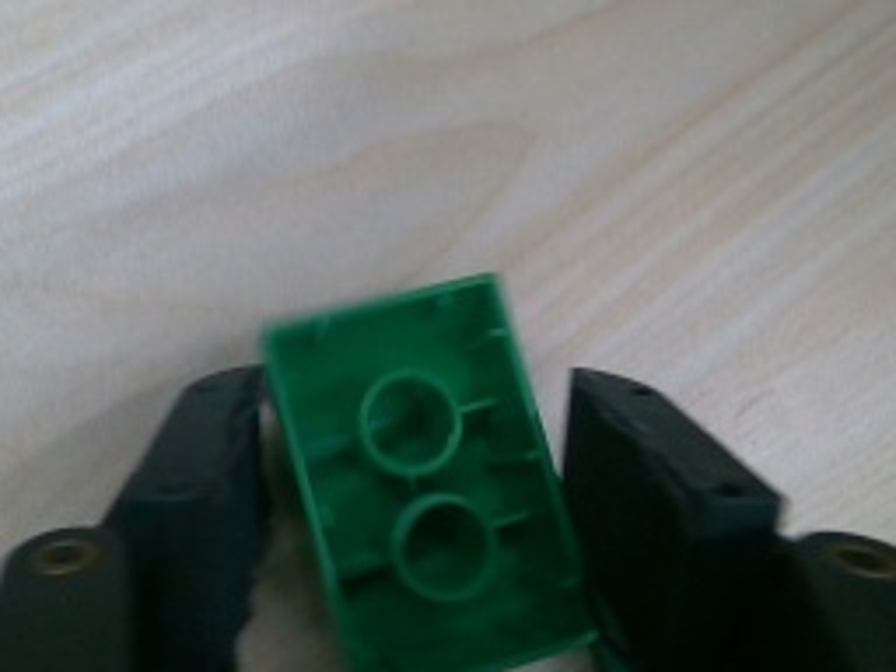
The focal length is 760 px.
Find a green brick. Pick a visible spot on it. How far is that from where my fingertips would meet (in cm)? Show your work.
Where the fingertips would meet: pixel (414, 443), depth: about 11.4 cm
Green brick: pixel (446, 544), depth: about 9.0 cm
Forward = object depth - fingertip depth = 9.0 - 11.4 = -2.4 cm
Right of the fingertips: about 0.2 cm
Down from the fingertips: about 1.0 cm
Distance = sqrt(forward^2 + right^2 + down^2) = sqrt((-2.4)^2 + 0.2^2 + 1.0^2) = 2.6 cm
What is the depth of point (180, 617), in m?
0.071
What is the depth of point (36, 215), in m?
0.114
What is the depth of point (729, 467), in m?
0.073
